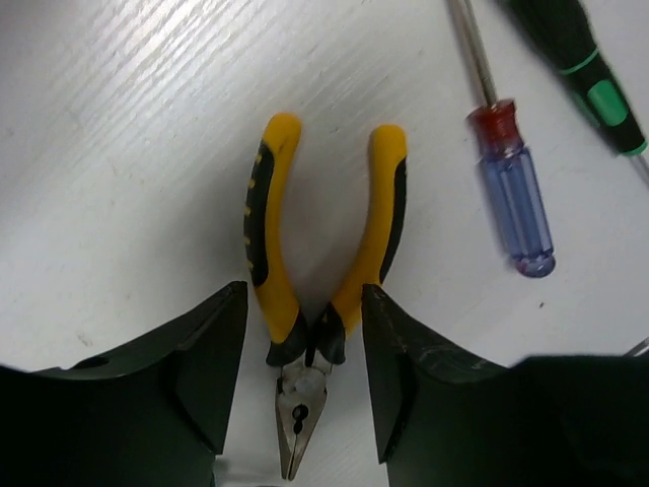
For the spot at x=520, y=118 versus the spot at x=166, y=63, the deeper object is the spot at x=520, y=118.
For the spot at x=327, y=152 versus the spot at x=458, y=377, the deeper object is the spot at x=327, y=152.
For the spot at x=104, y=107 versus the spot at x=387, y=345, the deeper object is the spot at x=104, y=107.
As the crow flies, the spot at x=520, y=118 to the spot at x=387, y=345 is 11.3cm.
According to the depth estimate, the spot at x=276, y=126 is 13.0cm from the camera.
